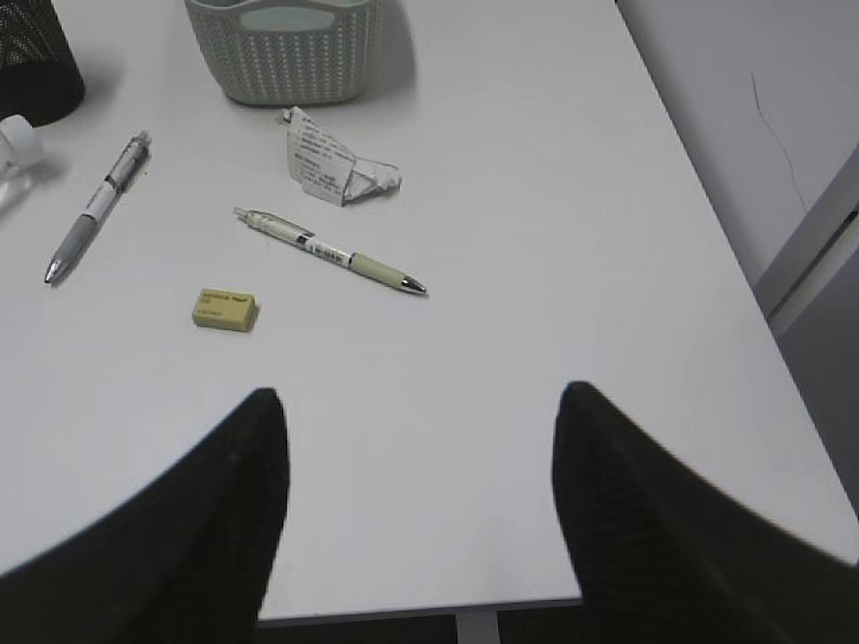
If this photo were printed and then turned round through a half circle, which side would the eraser be on, left or right? -> Right
Relative to the eraser, is steering to the left a move away from or toward it? -> Toward
Which side of the frame, left or right, is free of the basket at pixel (275,52)? -> Right
Would the basket at pixel (275,52) be in the half of this photo touching the neighbouring image if the neighbour went on the right? -> No
